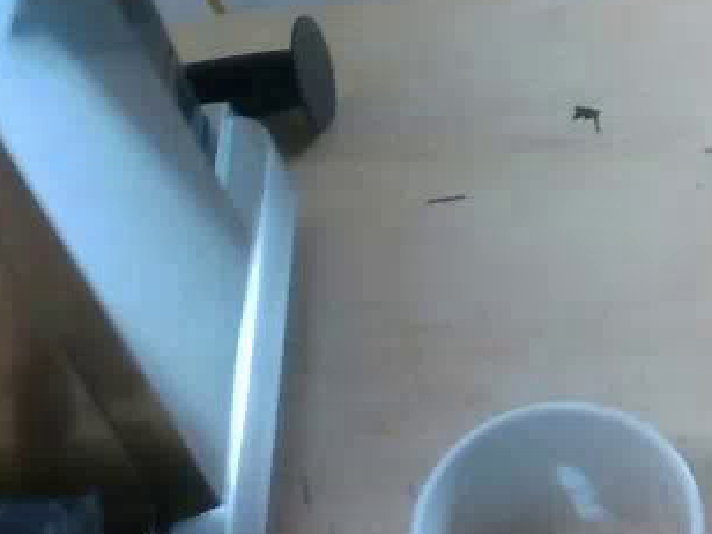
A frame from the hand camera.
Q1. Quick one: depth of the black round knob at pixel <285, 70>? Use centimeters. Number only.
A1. 60.9

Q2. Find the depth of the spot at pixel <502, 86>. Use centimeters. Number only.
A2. 63.1

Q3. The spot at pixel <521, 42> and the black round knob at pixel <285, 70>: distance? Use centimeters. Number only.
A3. 11.4

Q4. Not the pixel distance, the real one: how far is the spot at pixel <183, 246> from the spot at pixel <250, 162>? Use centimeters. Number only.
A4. 9.4

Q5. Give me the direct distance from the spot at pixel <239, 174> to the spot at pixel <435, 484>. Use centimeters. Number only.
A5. 17.8

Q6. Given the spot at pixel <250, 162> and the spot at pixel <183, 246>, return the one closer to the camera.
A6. spot at pixel <183, 246>

